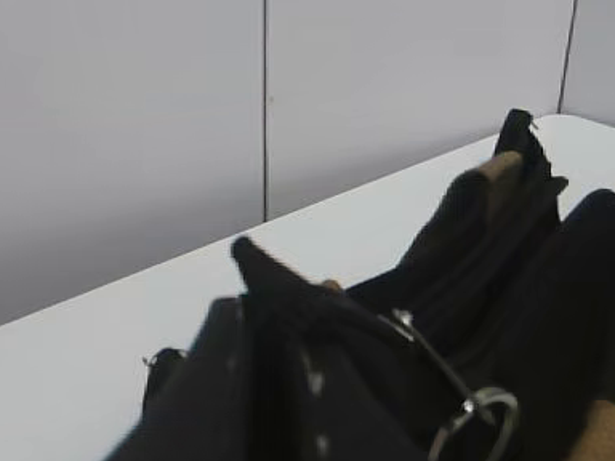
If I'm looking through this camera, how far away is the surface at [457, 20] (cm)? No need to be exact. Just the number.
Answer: 75
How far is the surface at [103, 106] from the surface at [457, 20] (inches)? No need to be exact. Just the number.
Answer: 14
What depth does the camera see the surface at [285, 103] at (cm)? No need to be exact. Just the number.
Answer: 66
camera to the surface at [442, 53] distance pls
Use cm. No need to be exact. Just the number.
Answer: 75
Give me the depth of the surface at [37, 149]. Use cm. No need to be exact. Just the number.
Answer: 54
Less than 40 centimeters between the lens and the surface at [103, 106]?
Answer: no
